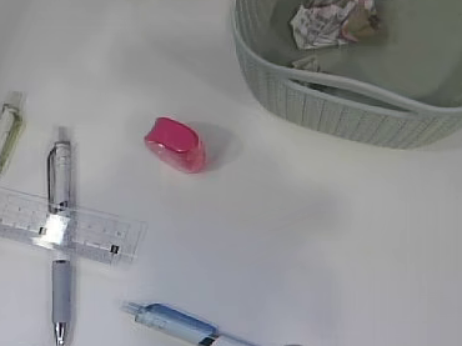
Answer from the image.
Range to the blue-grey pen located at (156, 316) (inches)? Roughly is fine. approximately 15in
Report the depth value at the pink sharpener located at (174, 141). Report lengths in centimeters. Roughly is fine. approximately 38cm
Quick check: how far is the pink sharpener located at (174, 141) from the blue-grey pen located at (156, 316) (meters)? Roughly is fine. approximately 0.11m
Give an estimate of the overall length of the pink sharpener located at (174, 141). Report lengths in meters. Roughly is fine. approximately 0.04m
